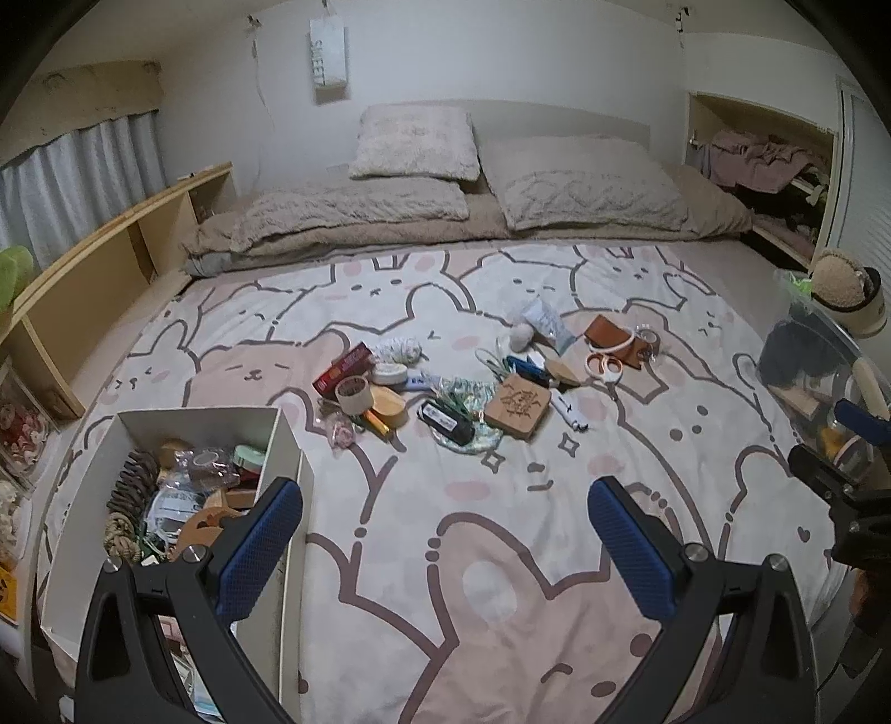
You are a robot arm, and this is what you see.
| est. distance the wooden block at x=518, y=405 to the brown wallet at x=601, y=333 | 22.0 centimeters |
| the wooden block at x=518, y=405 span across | 6.3 centimeters |
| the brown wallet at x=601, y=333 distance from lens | 51.0 centimeters |
